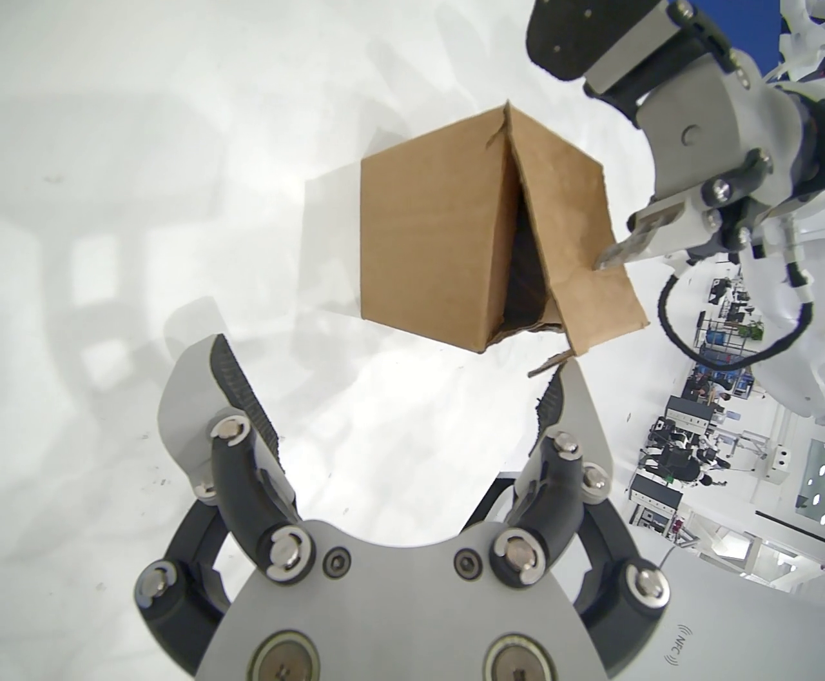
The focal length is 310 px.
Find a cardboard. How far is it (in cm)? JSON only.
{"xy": [485, 220], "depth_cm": 10.5}
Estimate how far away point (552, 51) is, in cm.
12.5
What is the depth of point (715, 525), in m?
4.844
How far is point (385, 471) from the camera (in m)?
0.216
